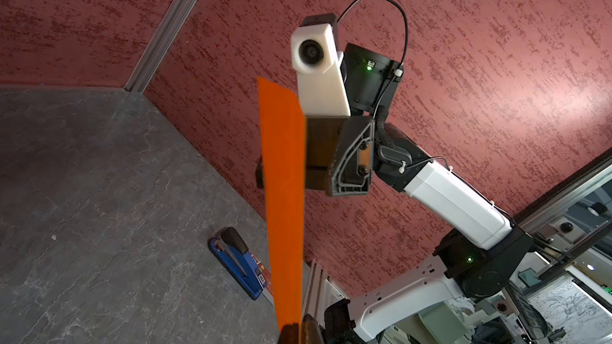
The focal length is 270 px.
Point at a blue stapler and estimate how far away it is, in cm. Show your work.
Location: (227, 247)
Endpoints: (218, 234), (262, 290)
Size in pixels = √((262 − 218)² + (290 − 234)²) = 71 px
Actual size ≈ 14.7 cm
Depth = focal length × actual size / size in pixels = 270 × 14.7 / 71 = 55.9 cm
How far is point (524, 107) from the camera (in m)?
0.65
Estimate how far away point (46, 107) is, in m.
0.51
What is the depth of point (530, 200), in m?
0.70
